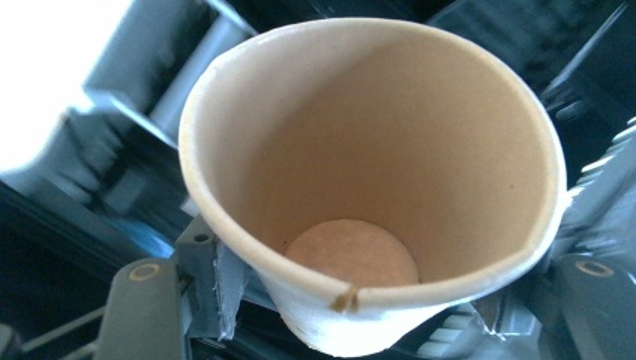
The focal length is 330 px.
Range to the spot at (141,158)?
Approximately 189 centimeters
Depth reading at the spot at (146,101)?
Approximately 191 centimeters
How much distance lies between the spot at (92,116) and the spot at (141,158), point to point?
Approximately 33 centimeters
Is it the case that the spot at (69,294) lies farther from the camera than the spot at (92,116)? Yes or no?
No
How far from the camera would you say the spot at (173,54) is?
Approximately 190 centimeters
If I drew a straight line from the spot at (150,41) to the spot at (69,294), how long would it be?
Approximately 127 centimeters
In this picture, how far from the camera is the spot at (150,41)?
Approximately 172 centimeters
